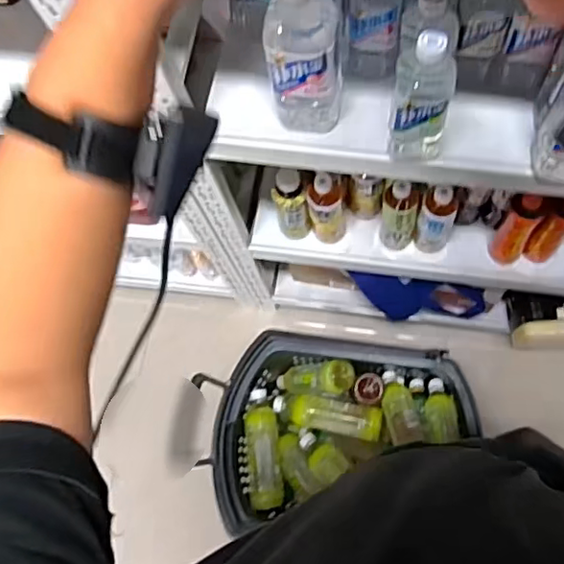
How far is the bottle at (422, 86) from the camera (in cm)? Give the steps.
Endpoints: (432, 28), (415, 161)
Actual size ≈ 15.4 cm
Apparent size = √((432 − 415)² + (161 − 28)²) = 134 px
Focal length ≈ 590 px
Depth = focal length × actual size / apparent size = 590 × 15.4 / 134 = 67.8 cm
